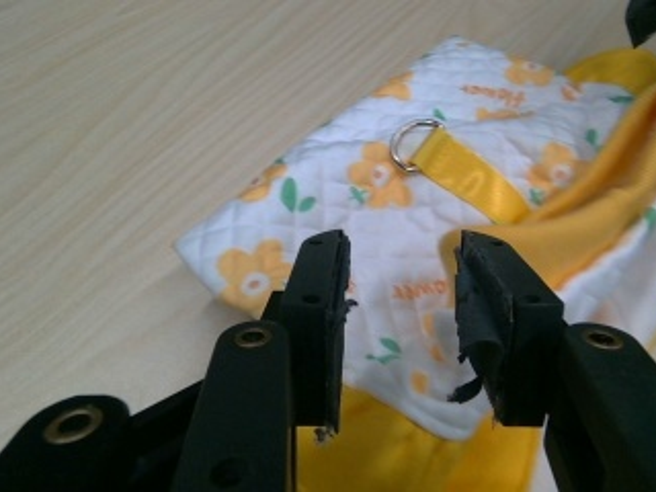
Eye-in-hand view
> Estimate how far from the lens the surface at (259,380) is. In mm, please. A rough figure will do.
62 millimeters
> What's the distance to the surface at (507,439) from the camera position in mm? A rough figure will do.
149 millimeters
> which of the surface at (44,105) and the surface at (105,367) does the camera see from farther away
the surface at (44,105)
